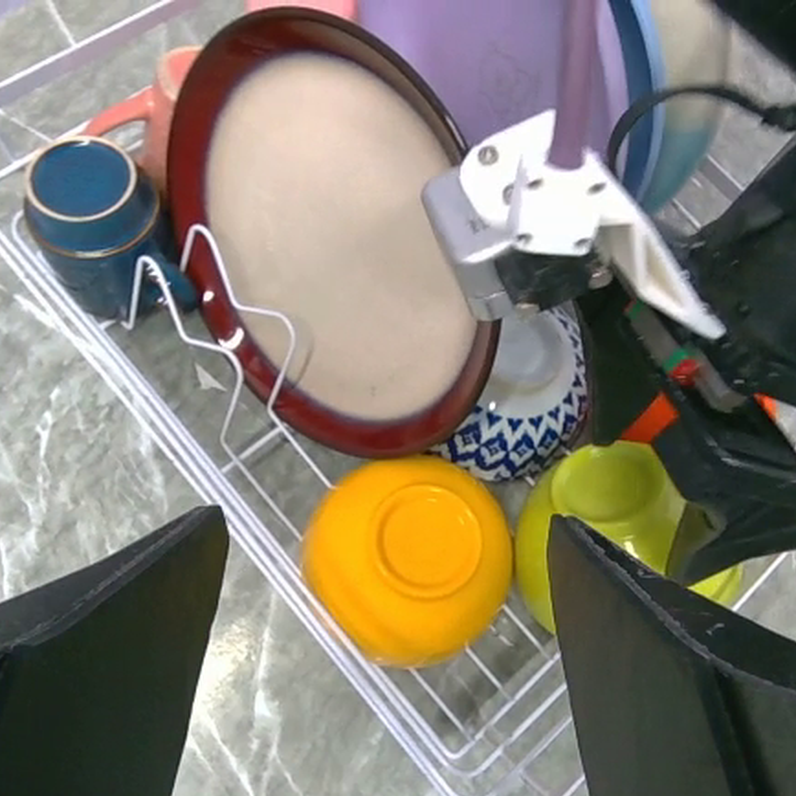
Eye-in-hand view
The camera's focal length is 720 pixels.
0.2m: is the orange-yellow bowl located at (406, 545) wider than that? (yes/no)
no
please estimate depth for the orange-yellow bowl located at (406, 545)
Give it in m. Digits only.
0.329
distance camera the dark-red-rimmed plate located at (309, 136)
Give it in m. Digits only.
0.311
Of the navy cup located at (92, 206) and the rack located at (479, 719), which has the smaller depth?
navy cup
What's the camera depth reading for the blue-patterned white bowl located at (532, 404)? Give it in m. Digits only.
0.369
